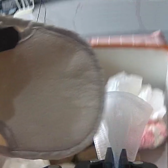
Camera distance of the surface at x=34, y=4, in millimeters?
around 1684 mm
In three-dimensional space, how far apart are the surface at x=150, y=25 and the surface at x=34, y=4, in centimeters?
around 108.8 cm
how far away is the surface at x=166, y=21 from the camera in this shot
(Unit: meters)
around 1.432 m
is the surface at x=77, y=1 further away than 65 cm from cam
yes
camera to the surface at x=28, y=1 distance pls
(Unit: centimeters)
around 167.5 cm
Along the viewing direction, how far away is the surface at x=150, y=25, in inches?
around 58.6 in
